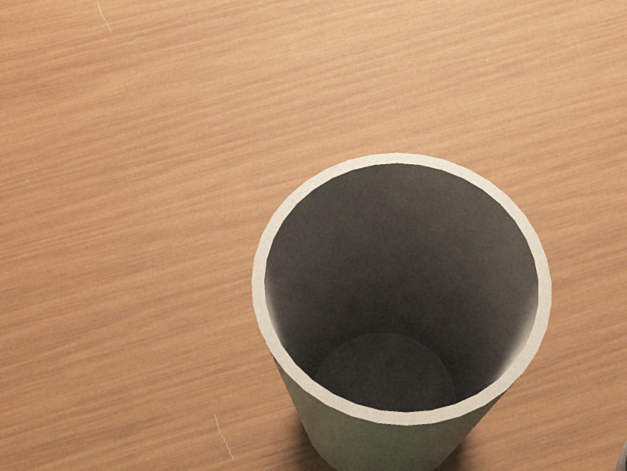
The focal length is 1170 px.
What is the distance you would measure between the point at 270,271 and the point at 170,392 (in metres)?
0.09

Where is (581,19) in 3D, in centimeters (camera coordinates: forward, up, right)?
(42.6, 7.9, 9.7)

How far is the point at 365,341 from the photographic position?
0.36 metres

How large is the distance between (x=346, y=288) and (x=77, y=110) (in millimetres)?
130

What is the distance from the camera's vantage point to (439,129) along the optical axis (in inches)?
15.91

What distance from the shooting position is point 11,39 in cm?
42.3

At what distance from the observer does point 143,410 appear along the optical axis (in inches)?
14.09

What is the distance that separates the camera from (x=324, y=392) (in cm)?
26.7

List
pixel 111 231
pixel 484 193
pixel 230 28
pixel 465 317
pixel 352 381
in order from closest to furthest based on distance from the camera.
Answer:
1. pixel 484 193
2. pixel 465 317
3. pixel 352 381
4. pixel 111 231
5. pixel 230 28

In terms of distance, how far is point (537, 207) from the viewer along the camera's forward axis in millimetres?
390

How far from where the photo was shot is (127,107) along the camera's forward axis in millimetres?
409

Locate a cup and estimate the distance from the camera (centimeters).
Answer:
(398, 306), 35.2 centimeters

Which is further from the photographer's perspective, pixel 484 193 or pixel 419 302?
pixel 419 302

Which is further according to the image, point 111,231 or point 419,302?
point 111,231

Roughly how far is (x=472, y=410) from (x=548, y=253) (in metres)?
0.13

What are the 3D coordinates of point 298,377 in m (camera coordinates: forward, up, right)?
(0.269, -0.033, -0.004)

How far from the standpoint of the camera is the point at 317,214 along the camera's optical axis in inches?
11.87
